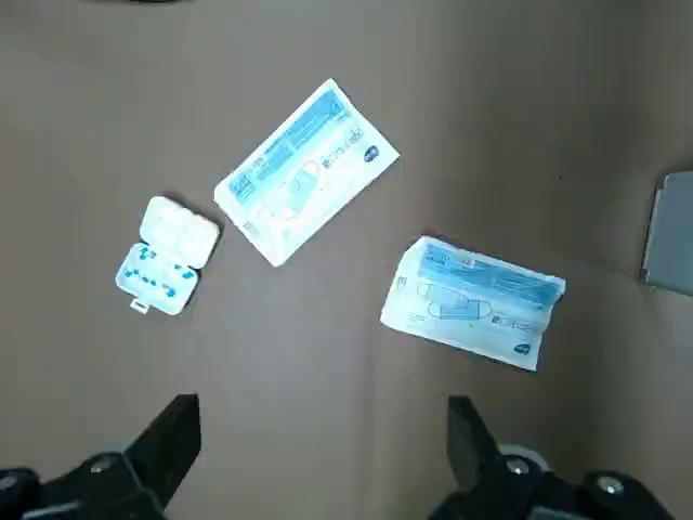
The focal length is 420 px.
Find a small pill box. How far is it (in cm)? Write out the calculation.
Location: (157, 273)
Edge pixels: (141, 312), (188, 210)
Span in pixels = √((188 - 141)² + (312 - 210)²) = 112 px
Real span ≈ 17.4 cm
Depth = focal length × real span / span in pixels = 420 × 17.4 / 112 = 65.2 cm
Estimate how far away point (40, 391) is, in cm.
67.8
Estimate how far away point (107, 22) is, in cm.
60.0
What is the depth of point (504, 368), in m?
0.640
